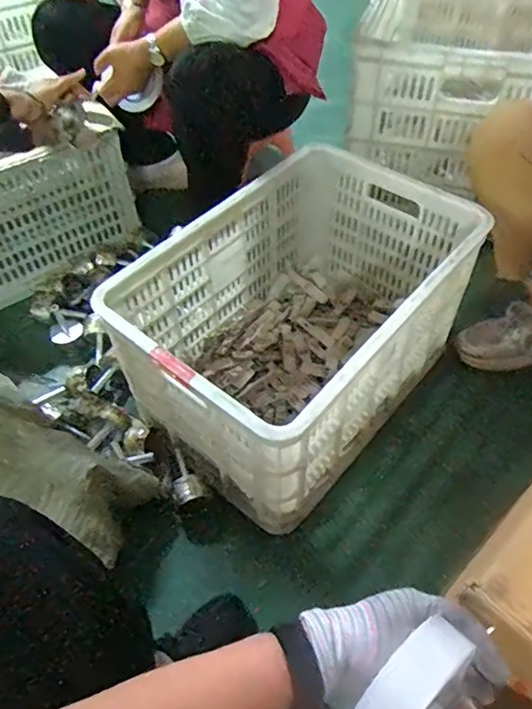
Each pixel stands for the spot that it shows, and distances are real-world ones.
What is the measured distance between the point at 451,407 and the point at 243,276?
0.47 meters

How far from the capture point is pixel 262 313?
3.418 ft

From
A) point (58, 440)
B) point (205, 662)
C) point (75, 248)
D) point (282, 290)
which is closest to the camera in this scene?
point (205, 662)

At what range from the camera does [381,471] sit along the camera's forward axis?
2.906ft

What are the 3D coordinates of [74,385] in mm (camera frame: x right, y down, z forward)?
(-356, 57, 1008)

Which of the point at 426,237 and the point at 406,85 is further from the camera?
the point at 406,85

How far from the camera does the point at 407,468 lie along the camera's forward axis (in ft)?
2.98

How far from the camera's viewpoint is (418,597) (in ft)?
1.40

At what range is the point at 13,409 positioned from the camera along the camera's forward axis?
863 millimetres

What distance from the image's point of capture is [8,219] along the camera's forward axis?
1115mm

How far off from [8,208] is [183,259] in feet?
1.58

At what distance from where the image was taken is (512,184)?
88.9 cm

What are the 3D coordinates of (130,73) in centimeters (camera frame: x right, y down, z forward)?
(-26.1, -54.4, 105.0)

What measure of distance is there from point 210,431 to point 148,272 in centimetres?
25.3

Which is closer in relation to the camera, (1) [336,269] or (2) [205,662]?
(2) [205,662]

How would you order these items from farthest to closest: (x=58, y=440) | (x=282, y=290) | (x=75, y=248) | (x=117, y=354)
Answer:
(x=75, y=248), (x=282, y=290), (x=117, y=354), (x=58, y=440)

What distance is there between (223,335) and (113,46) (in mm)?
580

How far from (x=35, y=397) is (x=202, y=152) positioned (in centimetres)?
63.7

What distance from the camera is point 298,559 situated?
0.86m

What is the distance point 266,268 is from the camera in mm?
1058

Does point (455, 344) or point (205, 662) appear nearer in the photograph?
point (205, 662)

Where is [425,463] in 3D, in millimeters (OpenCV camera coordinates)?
(274, 189, 936)

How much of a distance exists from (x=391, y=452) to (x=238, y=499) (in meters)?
0.27
